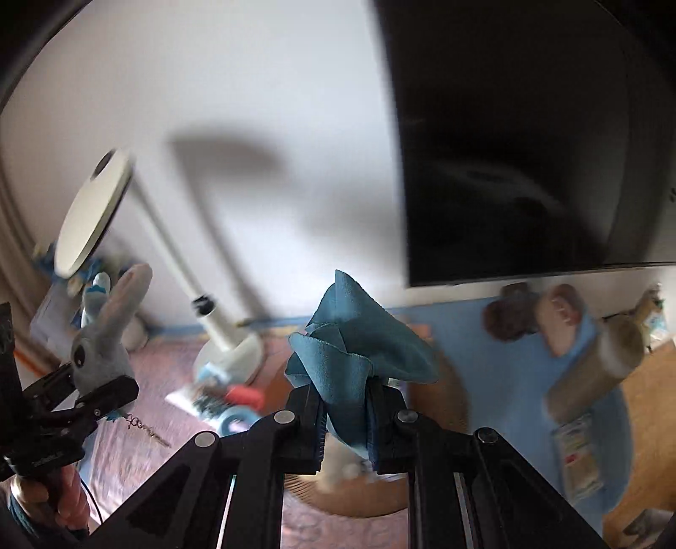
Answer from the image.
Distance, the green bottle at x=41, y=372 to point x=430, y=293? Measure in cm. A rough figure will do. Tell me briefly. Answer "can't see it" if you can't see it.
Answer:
can't see it
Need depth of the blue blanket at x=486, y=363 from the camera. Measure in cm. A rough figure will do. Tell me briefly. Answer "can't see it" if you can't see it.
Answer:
The blue blanket at x=486, y=363 sits about 37cm away.
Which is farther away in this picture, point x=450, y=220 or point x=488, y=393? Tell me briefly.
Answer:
Farther: point x=488, y=393
